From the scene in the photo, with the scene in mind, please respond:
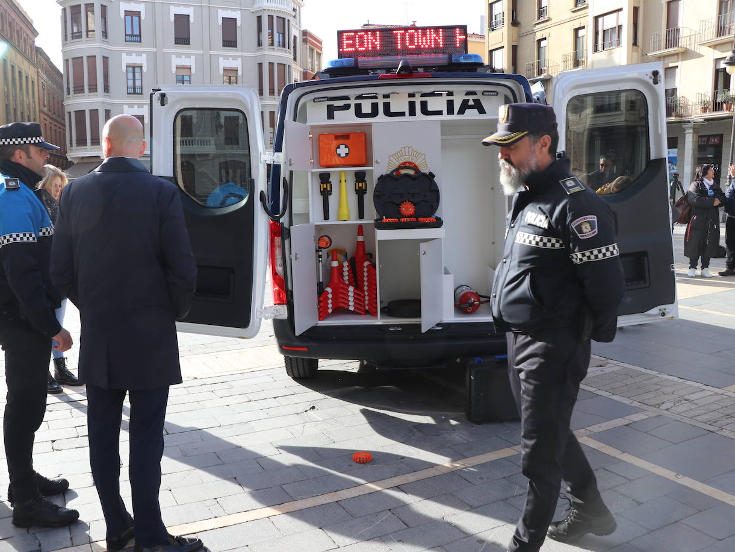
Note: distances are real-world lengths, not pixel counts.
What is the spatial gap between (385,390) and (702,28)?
3401 cm

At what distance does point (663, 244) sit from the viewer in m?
4.88

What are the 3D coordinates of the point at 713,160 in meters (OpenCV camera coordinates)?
(17.71, -5.91, 34.53)

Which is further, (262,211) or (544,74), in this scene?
(544,74)

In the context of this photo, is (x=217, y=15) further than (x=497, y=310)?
Yes

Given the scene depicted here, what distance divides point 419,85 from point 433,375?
2625mm

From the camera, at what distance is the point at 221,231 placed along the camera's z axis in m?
4.76

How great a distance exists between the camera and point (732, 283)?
10478 mm

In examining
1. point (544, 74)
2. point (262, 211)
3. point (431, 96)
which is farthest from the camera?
point (544, 74)

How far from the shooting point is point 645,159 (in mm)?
4910

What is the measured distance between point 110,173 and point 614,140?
3634mm

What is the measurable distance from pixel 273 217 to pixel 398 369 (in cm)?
145

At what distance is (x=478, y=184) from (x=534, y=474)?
12.8 ft

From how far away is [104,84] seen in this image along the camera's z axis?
45.6m

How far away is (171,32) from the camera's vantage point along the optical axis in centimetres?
4651

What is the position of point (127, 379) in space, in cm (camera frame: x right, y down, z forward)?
(-106, 46, 292)

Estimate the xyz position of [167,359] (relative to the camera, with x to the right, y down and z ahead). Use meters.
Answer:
(-0.90, 0.37, 2.97)

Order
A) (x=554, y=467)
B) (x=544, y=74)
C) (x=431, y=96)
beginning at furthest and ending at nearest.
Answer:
(x=544, y=74), (x=431, y=96), (x=554, y=467)

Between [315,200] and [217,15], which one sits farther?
[217,15]

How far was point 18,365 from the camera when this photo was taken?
3368 millimetres

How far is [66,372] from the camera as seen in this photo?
589cm

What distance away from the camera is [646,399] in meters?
5.30

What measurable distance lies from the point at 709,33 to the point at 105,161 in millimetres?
36009
